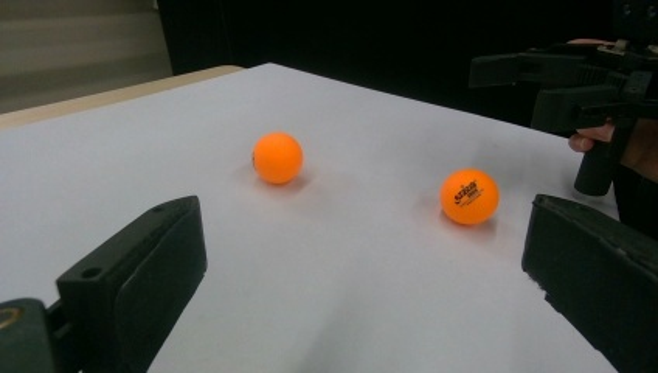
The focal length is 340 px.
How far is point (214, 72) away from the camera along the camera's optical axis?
0.59 m

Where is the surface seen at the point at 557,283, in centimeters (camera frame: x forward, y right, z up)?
(7.7, 5.2, -2.2)

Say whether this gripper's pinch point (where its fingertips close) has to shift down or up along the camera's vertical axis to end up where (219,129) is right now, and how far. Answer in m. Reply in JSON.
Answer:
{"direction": "up", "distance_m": 0.067}

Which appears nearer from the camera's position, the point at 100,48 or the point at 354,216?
the point at 354,216

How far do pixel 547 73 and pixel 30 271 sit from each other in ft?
1.20

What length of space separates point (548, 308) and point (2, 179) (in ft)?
1.25

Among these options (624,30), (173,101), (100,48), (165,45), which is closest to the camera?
(624,30)

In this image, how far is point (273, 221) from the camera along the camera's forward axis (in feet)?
0.77

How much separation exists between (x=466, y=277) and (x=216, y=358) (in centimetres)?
14.9

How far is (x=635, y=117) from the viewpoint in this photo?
188 mm

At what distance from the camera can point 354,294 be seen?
0.624ft

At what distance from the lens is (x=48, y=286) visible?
175 mm

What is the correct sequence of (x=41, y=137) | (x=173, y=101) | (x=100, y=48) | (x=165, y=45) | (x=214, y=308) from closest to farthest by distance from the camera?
(x=214, y=308) → (x=41, y=137) → (x=173, y=101) → (x=100, y=48) → (x=165, y=45)

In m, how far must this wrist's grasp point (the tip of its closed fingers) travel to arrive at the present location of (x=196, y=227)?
0.05

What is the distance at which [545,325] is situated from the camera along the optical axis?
185mm

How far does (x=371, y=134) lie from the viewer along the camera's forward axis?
0.37m

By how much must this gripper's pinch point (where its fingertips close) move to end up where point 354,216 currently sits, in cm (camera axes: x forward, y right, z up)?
(13.5, 0.9, -1.5)

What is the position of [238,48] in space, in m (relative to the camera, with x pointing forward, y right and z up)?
(1.285, -0.349, 0.527)

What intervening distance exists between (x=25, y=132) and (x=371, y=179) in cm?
32.0

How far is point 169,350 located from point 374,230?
5.58 inches

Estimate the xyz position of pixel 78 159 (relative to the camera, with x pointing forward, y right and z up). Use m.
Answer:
(0.279, -0.209, 0.023)

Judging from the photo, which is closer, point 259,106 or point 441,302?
point 441,302

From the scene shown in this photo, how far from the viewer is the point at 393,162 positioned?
0.32m

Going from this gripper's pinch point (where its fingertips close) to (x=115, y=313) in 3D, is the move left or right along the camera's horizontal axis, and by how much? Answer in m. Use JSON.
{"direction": "left", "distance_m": 0.045}

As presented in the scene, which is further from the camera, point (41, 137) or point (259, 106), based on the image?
point (259, 106)

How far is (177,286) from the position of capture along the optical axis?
74 mm

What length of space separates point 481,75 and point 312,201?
6.95 inches
